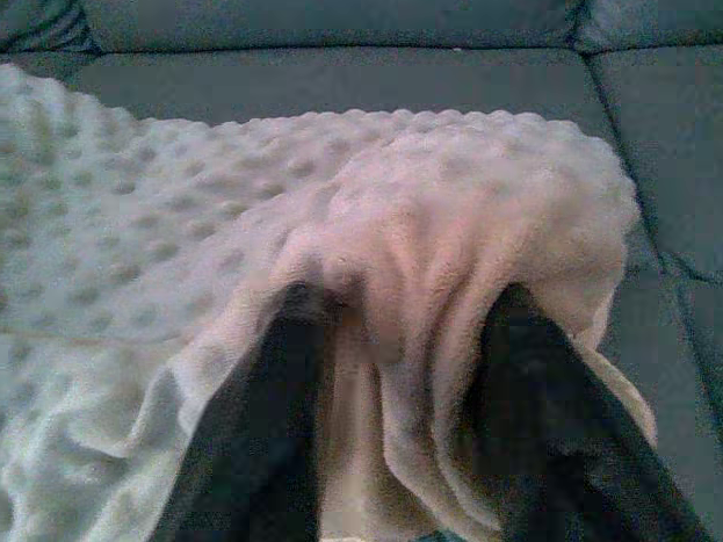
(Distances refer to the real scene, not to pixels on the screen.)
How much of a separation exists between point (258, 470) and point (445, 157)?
0.322 feet

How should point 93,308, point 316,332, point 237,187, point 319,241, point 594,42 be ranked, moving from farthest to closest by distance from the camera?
point 594,42 > point 237,187 > point 93,308 > point 319,241 > point 316,332

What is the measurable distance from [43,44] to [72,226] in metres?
0.503

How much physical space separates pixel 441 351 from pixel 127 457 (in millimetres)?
79

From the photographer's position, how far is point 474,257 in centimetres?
8.5

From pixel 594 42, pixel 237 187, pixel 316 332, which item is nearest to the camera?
pixel 316 332

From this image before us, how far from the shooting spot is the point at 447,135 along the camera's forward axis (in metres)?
0.156

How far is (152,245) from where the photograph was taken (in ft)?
0.517

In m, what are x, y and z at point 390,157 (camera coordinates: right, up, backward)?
(0.010, 0.037, -0.153)

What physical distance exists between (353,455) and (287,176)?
0.386 ft

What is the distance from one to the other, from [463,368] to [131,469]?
8.1cm

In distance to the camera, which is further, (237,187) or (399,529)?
(237,187)

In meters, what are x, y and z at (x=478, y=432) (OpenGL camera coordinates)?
(0.021, -0.028, -0.082)

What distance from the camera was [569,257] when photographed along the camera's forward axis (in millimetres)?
95

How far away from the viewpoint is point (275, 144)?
0.646 ft

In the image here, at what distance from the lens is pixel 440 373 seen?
0.082 m

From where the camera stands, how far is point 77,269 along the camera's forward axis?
15.7cm

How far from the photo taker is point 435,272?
8.4 cm

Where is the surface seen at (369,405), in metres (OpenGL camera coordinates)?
(0.002, -0.027, -0.093)

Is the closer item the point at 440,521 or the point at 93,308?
the point at 440,521

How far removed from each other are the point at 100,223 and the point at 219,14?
15.31 inches

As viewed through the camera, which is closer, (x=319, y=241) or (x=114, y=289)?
(x=319, y=241)

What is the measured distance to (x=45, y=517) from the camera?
0.109 m
